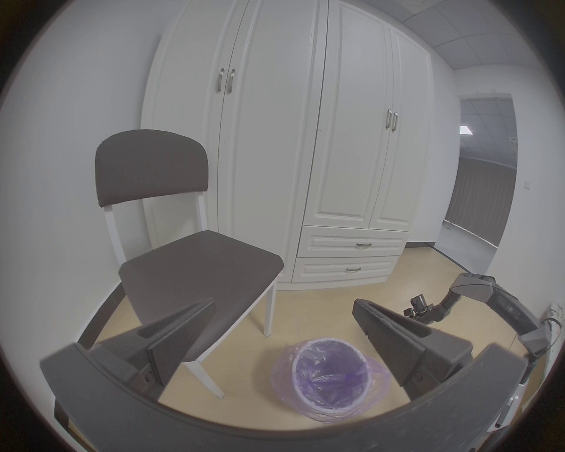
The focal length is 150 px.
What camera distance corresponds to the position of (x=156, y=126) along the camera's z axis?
46.8 centimetres

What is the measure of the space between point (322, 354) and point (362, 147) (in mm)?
854

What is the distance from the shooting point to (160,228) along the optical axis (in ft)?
2.10

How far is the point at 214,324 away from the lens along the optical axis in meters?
0.23

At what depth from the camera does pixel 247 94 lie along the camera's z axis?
48.5 cm

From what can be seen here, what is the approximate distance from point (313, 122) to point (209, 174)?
491 mm

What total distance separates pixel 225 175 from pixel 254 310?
0.69 m

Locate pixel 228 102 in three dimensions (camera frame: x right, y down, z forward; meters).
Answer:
(-0.214, -0.497, 0.487)

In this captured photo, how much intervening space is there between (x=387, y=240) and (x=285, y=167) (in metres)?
0.77

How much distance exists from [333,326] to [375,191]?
2.444ft

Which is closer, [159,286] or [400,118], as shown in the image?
[159,286]

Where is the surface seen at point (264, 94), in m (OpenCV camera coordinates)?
(-0.071, -0.533, 0.494)

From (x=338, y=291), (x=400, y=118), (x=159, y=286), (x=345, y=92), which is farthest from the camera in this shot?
(x=338, y=291)

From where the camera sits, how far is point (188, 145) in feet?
1.44

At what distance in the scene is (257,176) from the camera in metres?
0.62

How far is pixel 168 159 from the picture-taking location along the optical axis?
1.267 ft

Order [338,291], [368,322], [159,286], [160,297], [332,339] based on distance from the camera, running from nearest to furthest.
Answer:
[368,322] < [160,297] < [159,286] < [332,339] < [338,291]

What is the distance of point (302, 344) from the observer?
1.278 ft

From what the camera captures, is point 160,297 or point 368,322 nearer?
point 368,322

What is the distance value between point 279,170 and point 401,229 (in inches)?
33.99

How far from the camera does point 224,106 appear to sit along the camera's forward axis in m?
0.49

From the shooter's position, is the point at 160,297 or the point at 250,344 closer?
the point at 160,297

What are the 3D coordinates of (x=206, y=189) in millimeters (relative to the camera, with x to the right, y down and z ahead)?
(-300, -147, 559)
